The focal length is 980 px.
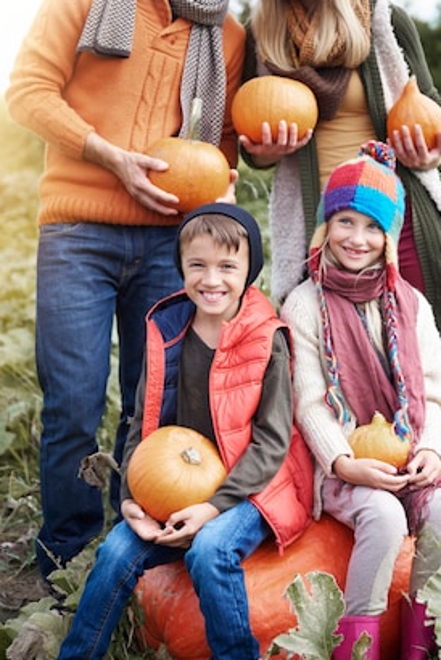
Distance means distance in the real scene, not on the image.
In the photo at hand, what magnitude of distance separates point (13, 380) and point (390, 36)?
2.76 m

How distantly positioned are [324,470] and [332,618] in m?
0.47

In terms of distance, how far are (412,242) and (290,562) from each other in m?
1.04

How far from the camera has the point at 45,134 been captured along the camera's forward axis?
2.82 metres

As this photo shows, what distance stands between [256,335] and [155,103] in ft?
2.72

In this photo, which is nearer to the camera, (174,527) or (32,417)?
(174,527)

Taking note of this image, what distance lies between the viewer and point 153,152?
281cm

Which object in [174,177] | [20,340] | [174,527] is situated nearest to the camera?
[174,527]

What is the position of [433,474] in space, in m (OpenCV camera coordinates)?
(0.53, 0.35, 2.42)

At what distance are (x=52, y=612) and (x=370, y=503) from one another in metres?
0.87

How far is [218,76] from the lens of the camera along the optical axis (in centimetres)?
289

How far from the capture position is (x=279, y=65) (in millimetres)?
2828

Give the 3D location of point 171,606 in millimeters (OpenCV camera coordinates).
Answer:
(-119, 671, 2435)

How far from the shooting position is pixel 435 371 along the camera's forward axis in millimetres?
2616

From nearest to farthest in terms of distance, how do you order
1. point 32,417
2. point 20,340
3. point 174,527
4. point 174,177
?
1. point 174,527
2. point 174,177
3. point 32,417
4. point 20,340

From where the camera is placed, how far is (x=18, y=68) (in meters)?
2.86

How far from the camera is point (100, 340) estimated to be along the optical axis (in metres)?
2.96

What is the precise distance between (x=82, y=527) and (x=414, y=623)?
115 centimetres

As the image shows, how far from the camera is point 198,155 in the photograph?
276 cm

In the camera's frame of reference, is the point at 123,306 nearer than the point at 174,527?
No

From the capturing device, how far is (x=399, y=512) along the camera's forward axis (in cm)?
234

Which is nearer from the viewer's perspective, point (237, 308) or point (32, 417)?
point (237, 308)

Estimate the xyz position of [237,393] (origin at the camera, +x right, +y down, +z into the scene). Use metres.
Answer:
(0.04, 0.16, 2.47)
